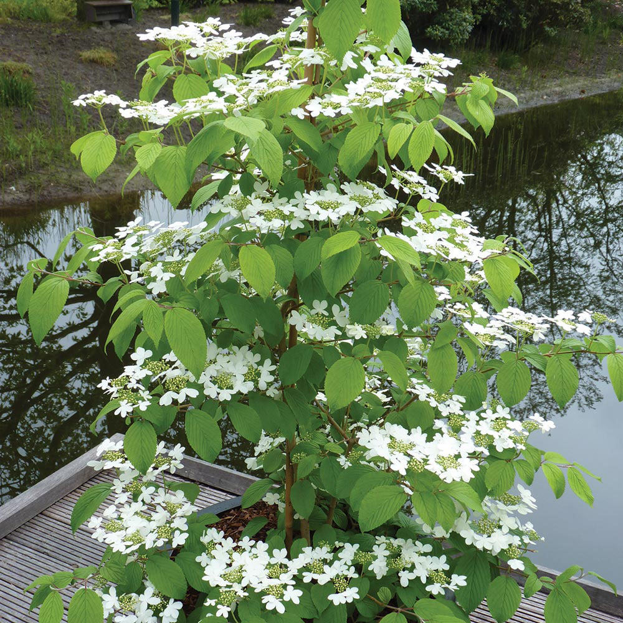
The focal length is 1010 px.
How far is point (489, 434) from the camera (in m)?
1.512
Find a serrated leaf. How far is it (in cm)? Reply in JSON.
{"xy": [186, 339], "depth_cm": 133.0}
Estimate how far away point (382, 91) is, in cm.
138.2
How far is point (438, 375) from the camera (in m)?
1.437
